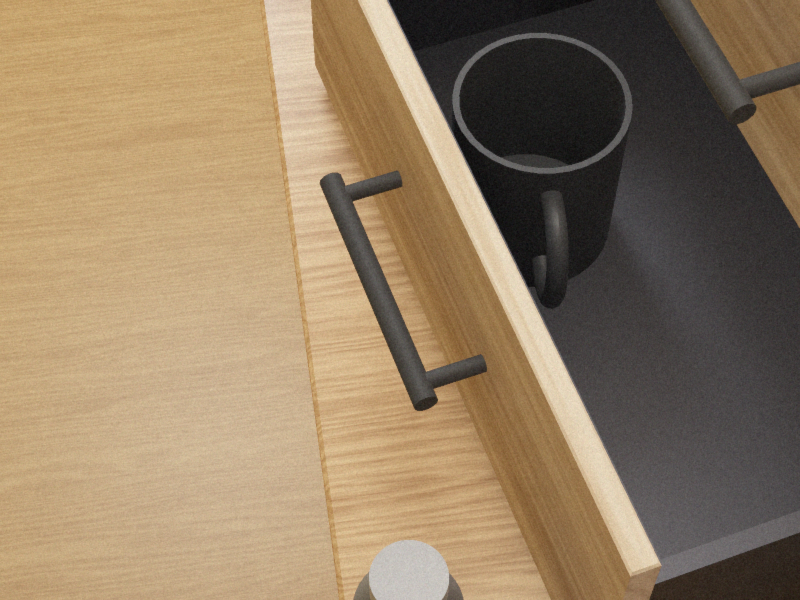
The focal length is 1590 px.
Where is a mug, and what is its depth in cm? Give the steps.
Position in the image: (545, 126)
Opposite edges: (506, 38), (605, 242)
Size in pixels = sqrt((605 - 506)**2 + (242 - 38)**2) = 227 px
Actual size ~ 11.2 cm
Distance = focal length * actual size / size in pixels = 1590 * 11.2 / 227 = 78.4 cm
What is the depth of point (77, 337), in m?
1.76
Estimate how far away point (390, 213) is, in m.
0.77
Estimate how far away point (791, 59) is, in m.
0.58
